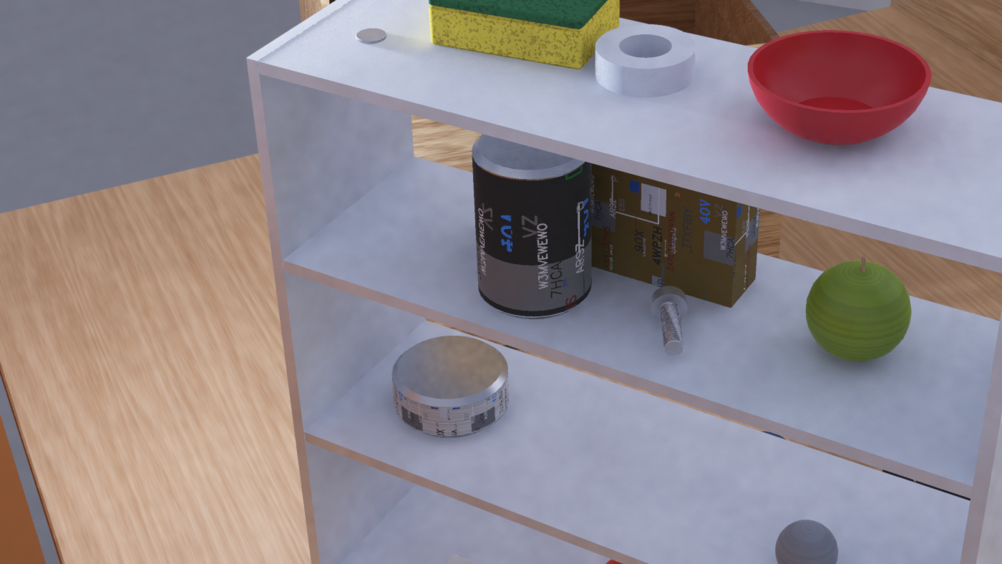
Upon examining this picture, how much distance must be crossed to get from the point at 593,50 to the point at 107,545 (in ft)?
1.998

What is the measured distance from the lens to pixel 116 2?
14.025 feet

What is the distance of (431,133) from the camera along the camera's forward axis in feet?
4.504

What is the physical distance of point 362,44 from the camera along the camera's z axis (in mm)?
1073

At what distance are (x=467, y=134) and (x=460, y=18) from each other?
13.16 inches

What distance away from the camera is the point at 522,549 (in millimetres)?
1332

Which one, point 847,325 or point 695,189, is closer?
point 695,189

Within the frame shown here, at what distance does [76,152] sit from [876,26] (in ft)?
6.771

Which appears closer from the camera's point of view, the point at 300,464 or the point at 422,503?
the point at 300,464

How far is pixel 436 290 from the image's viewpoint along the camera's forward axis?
1.106 meters

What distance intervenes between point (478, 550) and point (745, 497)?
0.876 feet

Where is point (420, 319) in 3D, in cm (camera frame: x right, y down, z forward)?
(-6.4, 3.0, 133.1)

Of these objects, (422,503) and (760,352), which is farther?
(422,503)

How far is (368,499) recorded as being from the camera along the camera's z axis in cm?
133.8

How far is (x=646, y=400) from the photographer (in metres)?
1.244

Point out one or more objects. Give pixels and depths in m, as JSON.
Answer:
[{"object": "can", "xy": [451, 386], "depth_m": 1.208}, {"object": "coin", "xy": [371, 36], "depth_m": 1.079}]

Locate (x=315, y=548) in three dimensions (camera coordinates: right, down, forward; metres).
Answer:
(-0.142, 0.204, 1.291)

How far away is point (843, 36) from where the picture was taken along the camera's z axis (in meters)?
0.987
